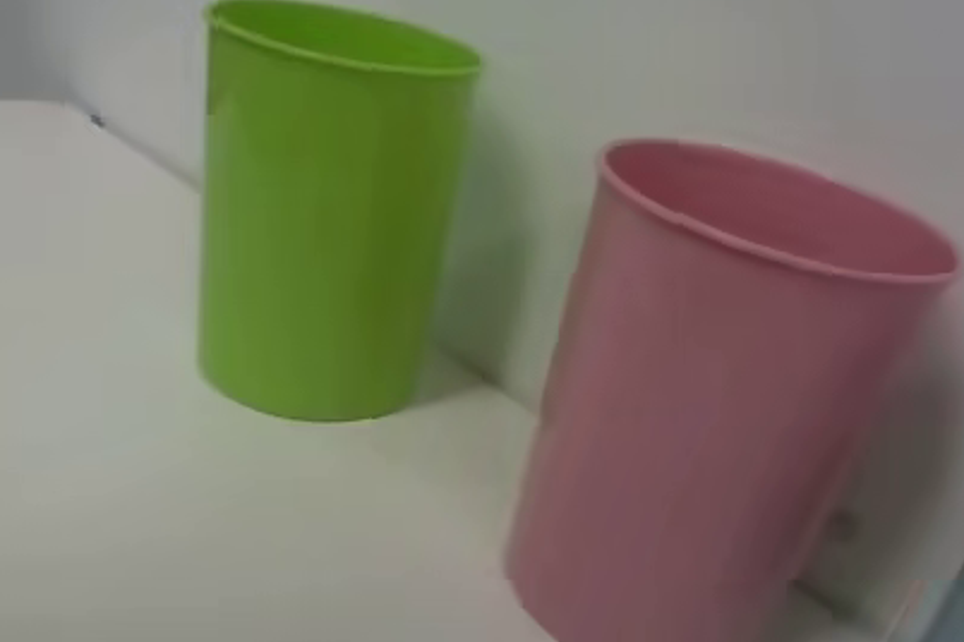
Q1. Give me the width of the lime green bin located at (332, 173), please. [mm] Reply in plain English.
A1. The estimated width of the lime green bin located at (332, 173) is 142 millimeters.

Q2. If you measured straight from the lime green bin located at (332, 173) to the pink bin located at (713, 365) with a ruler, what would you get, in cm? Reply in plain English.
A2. distance from the lime green bin located at (332, 173) to the pink bin located at (713, 365) is roughly 25 centimeters

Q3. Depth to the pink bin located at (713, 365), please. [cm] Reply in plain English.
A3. The estimated depth of the pink bin located at (713, 365) from the camera is 37 centimeters.

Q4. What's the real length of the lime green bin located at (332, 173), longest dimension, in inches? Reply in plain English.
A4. The length of the lime green bin located at (332, 173) is about 10 inches.

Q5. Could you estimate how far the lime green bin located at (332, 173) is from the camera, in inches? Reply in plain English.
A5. The lime green bin located at (332, 173) has a depth from the camera of 20 inches.

